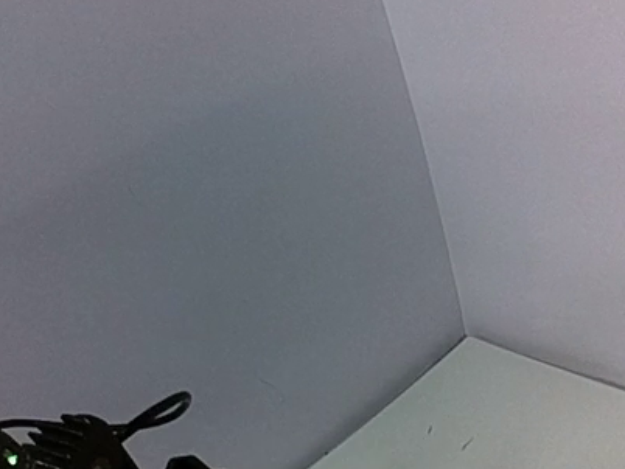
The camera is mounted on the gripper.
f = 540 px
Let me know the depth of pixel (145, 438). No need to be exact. Roughly 57 cm from the viewpoint.
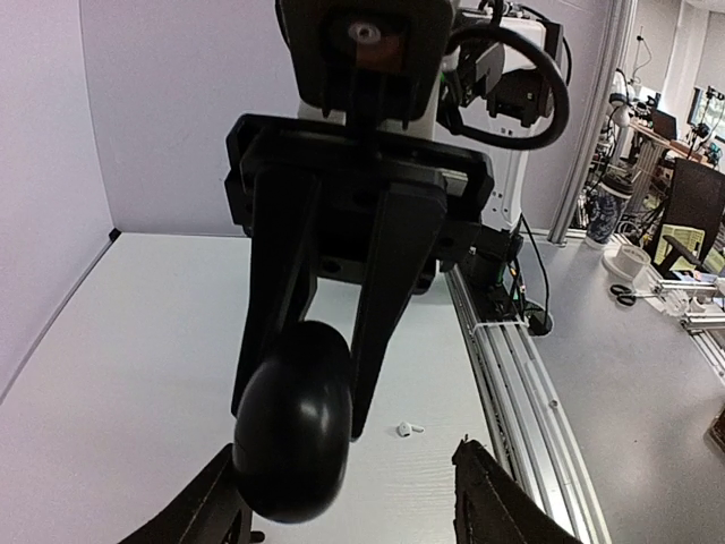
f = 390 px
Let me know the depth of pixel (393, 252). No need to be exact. Roughly 12 cm from the viewpoint.
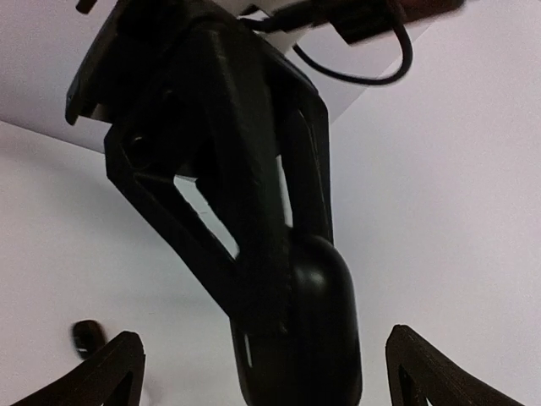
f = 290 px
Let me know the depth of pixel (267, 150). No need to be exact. Roughly 7 cm from the viewpoint.
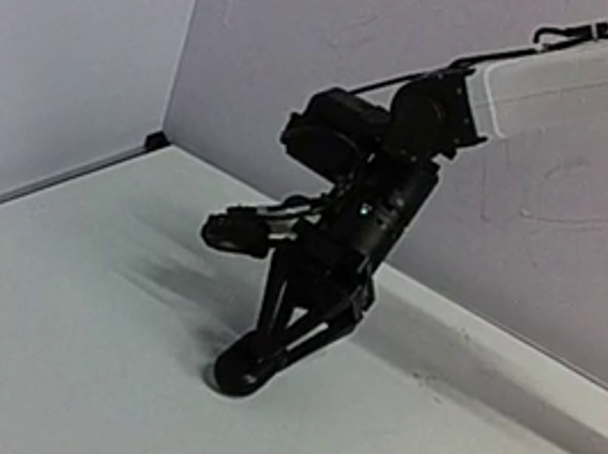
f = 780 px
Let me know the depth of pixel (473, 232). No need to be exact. Roughly 84 cm from the viewpoint.
